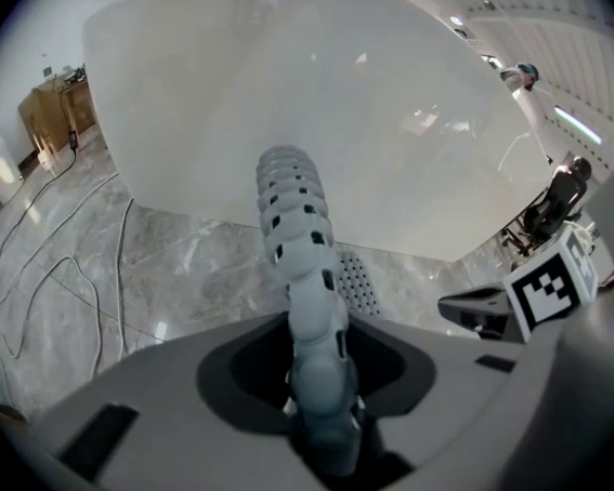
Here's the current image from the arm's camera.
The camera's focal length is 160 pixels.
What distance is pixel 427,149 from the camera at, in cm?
approx. 25.3 cm
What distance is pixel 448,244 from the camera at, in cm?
approx. 51.8 cm
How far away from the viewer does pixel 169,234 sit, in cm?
approx. 39.9 cm
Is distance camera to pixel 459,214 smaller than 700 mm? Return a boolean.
true
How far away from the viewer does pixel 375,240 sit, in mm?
approx. 511 mm
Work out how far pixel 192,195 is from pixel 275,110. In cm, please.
approx. 31.8 cm
